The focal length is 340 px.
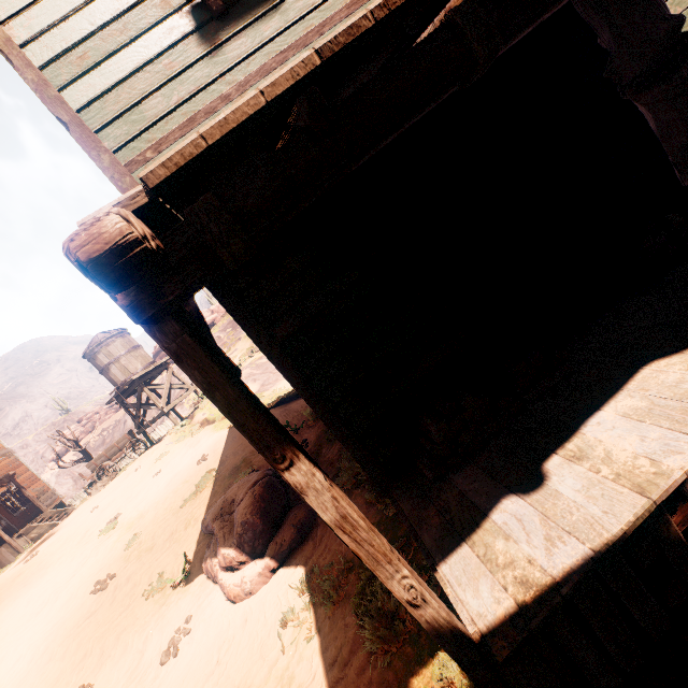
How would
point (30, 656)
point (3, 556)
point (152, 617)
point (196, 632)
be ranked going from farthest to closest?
point (3, 556) > point (30, 656) > point (152, 617) > point (196, 632)

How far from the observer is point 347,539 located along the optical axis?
1764 mm

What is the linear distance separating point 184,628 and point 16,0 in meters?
8.60

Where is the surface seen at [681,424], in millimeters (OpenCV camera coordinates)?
(2149, 511, 2193)

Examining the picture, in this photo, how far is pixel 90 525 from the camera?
13789 millimetres

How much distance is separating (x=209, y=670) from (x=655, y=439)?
6.22 m

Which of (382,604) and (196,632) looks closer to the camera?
(382,604)

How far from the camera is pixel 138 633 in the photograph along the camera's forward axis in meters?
6.78

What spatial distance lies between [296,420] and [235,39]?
1070cm

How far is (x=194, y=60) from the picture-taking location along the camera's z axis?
10.4 ft

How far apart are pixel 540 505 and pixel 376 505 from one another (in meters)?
3.38

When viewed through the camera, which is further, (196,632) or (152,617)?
(152,617)

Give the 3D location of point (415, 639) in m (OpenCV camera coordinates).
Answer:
(0.67, 2.75, 3.20)

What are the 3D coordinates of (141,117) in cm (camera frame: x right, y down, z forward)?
(-185, -206, 314)

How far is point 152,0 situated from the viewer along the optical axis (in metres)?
3.10

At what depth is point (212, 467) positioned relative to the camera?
12.2m

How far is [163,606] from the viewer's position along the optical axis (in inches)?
277

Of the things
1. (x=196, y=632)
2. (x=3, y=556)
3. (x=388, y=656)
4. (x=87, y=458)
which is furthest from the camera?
(x=87, y=458)

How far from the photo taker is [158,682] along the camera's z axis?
17.9ft

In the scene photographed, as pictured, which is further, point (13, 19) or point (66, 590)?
point (66, 590)

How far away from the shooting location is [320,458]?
8.45 m

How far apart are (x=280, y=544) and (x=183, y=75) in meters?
6.55

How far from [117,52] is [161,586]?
947cm
